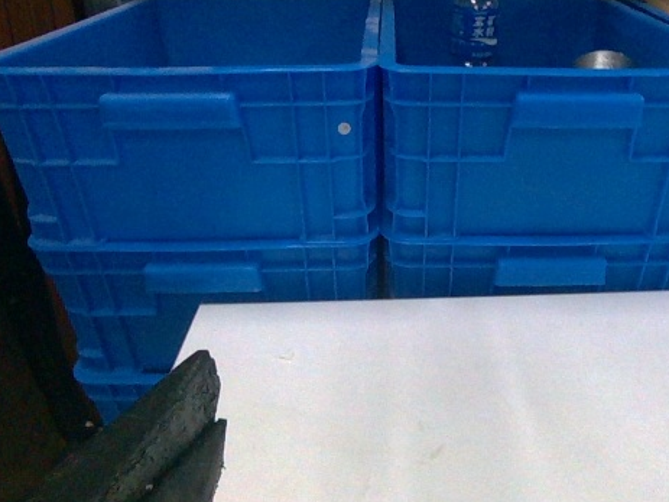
How much approach distance remains between the fingertips and the stacked crates seen at (367,141)? [mm] Roughly is fine. Answer in a sentence.
The stacked crates seen at (367,141) lie ahead of the gripper tips, along the gripper axis, by 392 mm.

State whether the stacked crates seen at (367,141) appears left or right of the gripper. Answer in a sentence.
The lateral correction needed for the stacked crates seen at (367,141) is to the left.

